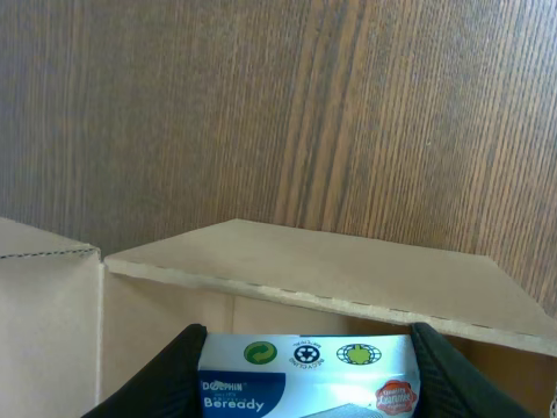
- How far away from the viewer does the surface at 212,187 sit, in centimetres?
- 22.3 cm
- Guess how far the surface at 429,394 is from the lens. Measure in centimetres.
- 7.5 cm
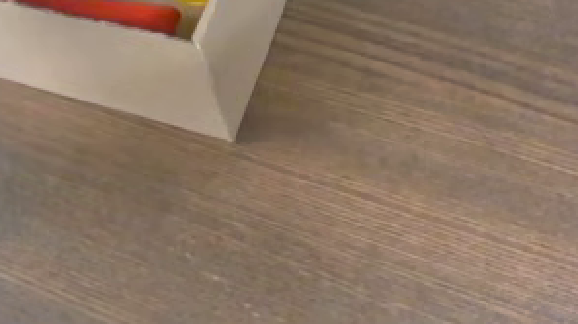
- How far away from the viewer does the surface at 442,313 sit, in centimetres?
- 30.2 cm
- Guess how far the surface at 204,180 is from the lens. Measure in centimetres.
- 33.1 cm
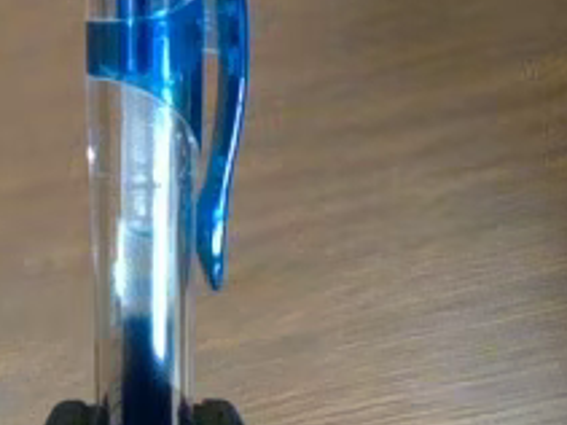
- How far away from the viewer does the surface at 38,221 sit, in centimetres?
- 20.4 cm
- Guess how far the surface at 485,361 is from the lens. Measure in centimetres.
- 21.8 cm
